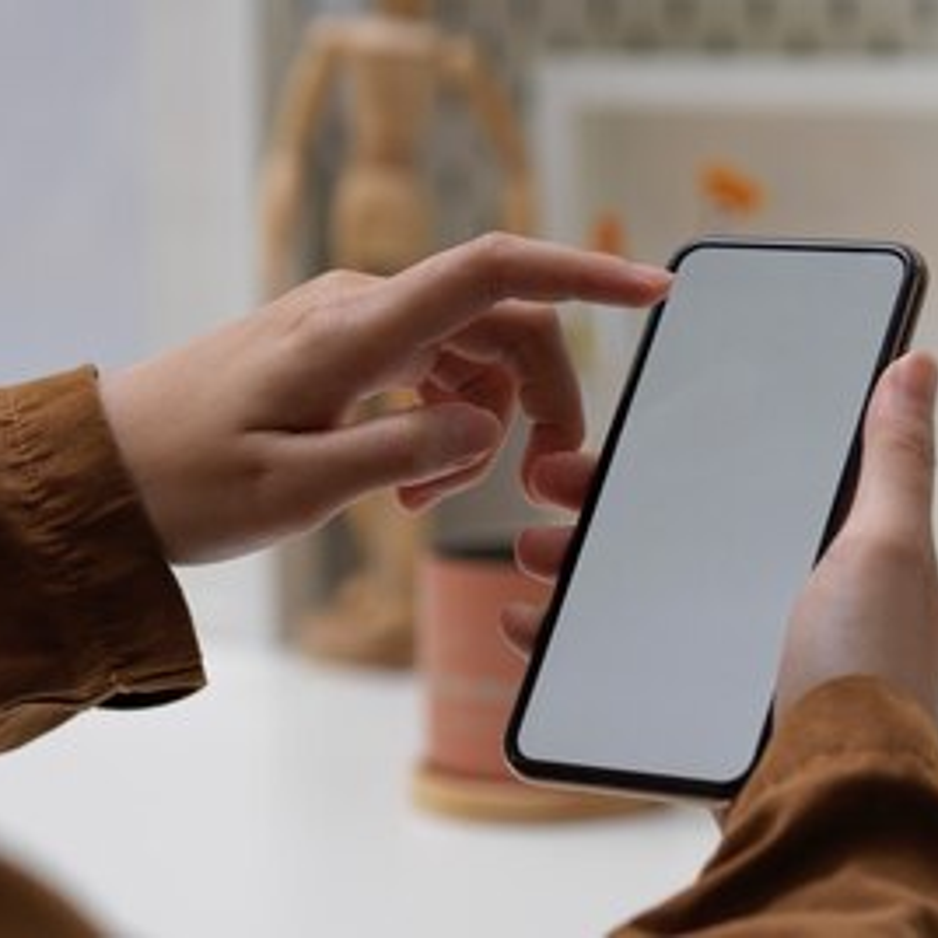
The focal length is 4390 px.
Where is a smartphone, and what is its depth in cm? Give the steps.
Pixel: (708, 512)
Opposite edges: (596, 785), (820, 246)
Size in pixels = sqrt((820 - 596)**2 + (785 - 246)**2) = 584 px
Physical size ~ 15.6 cm
Depth = focal length * physical size / size in pixels = 4390 * 15.6 / 584 = 117.3 cm
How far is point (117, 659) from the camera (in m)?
1.16
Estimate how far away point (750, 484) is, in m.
1.17
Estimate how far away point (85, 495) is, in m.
1.16
